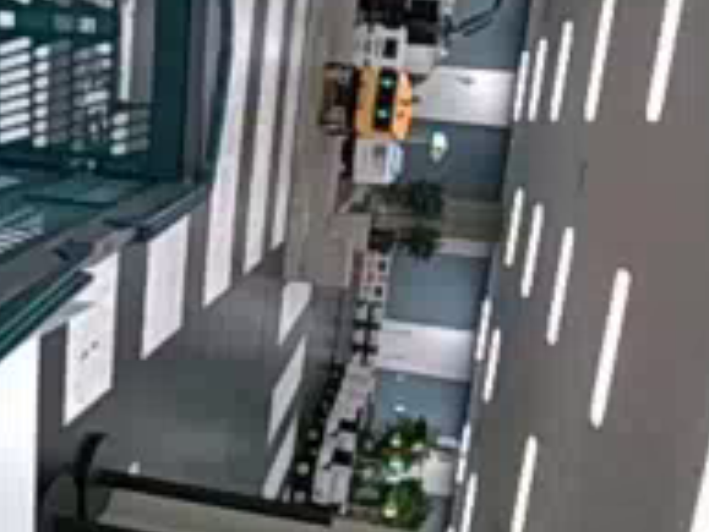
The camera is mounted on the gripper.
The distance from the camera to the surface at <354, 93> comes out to 7.05 m.
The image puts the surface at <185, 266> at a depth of 3.68 m.
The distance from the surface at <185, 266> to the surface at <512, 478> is 7.09 m.
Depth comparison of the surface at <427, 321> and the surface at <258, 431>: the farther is the surface at <427, 321>.
